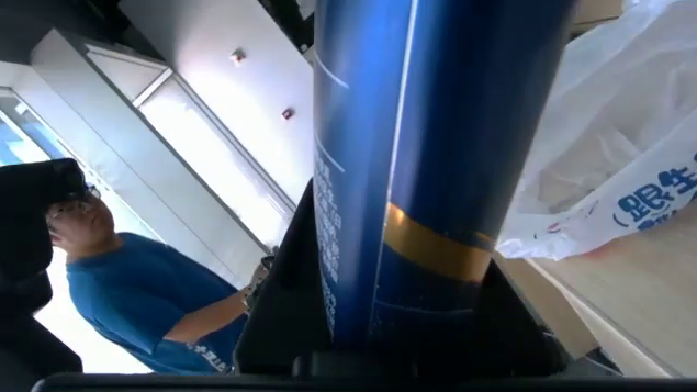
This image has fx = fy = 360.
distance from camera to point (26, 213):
22.6 cm.
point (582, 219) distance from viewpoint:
27.6 cm.
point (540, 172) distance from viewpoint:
44.8 cm.
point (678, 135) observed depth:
25.5 cm.
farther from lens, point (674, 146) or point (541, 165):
Point (541, 165).
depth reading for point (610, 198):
26.7 cm.
